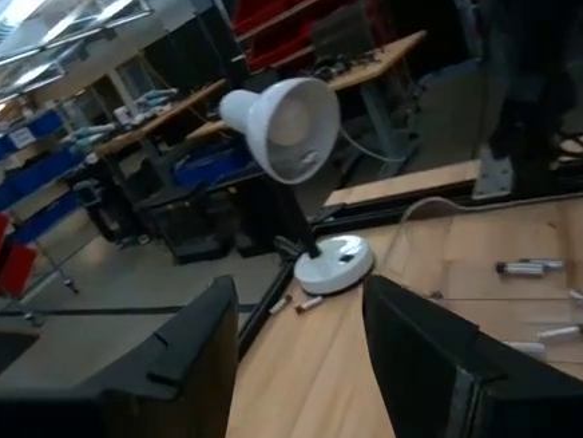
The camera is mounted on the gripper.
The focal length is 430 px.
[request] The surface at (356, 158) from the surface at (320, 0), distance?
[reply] 1.30m
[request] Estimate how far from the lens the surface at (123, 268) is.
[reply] 3.89m
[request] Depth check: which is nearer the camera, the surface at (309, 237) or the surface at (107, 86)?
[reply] the surface at (309, 237)
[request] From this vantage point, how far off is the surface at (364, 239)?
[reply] 0.76m
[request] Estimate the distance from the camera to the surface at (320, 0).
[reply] 3.51m
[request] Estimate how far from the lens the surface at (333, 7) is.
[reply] 3.56m
